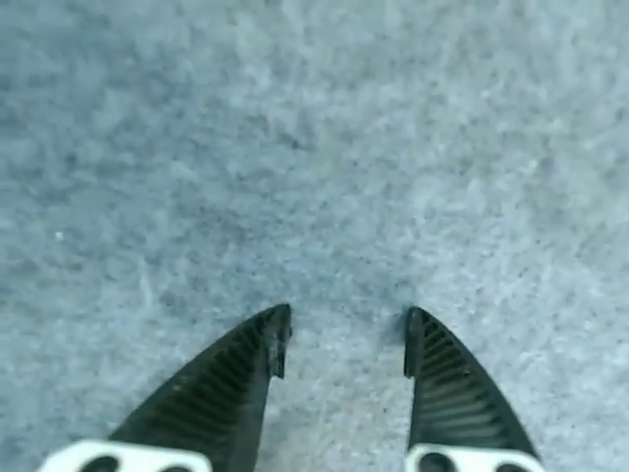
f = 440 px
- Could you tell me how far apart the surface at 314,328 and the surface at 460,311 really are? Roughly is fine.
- Approx. 4 centimeters
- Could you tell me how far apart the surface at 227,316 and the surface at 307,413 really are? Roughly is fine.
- Approx. 4 centimeters
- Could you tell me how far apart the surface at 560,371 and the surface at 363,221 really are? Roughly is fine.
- Approx. 7 centimeters
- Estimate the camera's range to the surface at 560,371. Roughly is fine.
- Approx. 13 centimeters
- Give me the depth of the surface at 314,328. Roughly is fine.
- Approx. 12 centimeters
